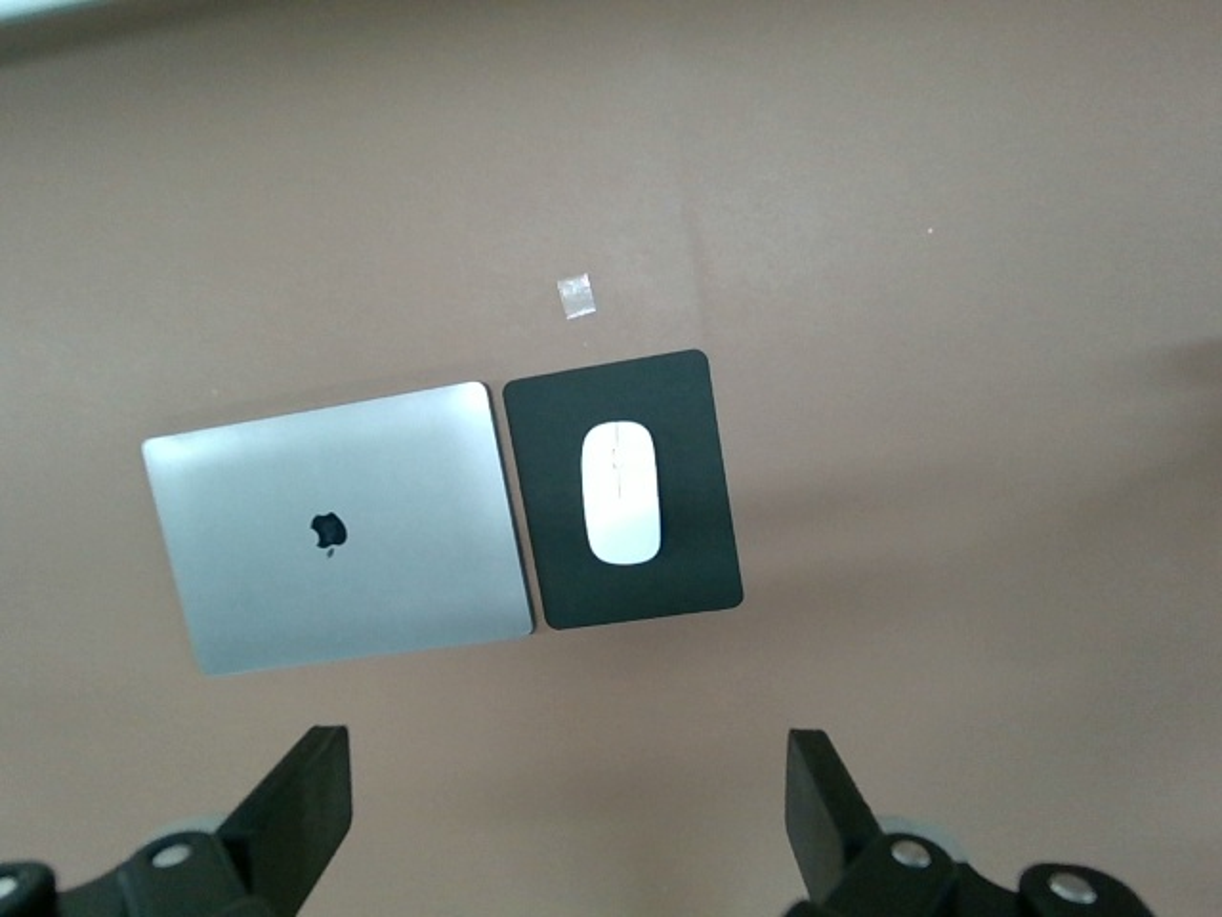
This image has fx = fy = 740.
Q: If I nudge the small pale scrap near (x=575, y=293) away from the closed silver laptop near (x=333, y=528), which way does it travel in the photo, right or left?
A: right
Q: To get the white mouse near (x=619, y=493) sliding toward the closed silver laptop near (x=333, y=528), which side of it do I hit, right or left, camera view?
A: right
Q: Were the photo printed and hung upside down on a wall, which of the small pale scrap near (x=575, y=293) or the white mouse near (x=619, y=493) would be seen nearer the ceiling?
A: the white mouse
